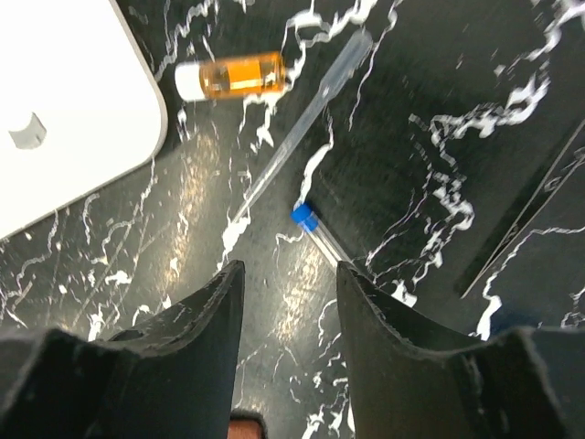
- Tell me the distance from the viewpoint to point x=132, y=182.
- 253 mm
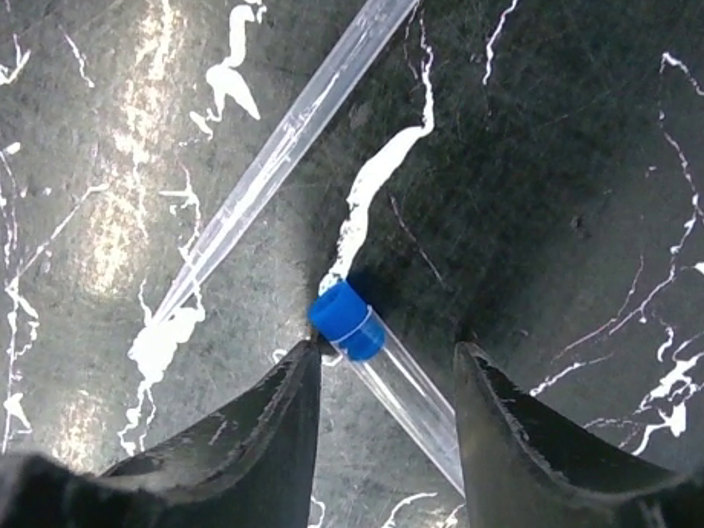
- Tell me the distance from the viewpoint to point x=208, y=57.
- 130 mm
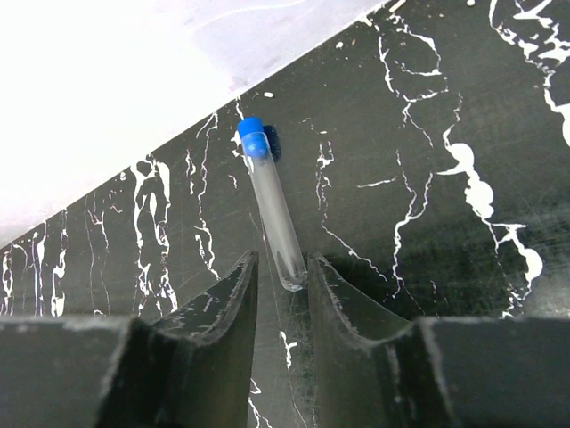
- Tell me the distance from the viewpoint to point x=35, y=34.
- 126 mm
